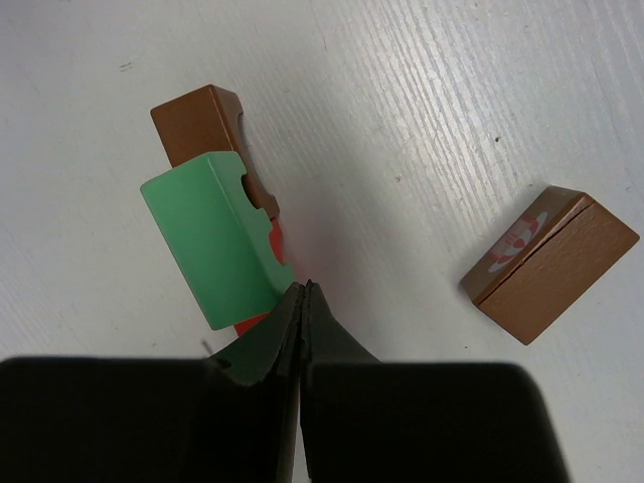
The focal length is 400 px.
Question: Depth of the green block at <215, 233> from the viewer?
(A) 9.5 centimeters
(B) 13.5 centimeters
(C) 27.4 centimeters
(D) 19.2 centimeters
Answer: (B)

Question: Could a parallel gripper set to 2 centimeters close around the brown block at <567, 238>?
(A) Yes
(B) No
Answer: (B)

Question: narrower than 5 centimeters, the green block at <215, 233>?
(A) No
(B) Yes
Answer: (B)

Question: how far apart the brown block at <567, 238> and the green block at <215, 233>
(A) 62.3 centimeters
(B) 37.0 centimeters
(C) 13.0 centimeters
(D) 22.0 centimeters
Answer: (C)

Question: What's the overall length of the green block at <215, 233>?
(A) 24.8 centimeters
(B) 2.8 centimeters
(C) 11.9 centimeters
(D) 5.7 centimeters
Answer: (D)

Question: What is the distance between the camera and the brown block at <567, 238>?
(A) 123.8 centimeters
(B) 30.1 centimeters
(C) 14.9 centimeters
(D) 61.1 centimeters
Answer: (C)

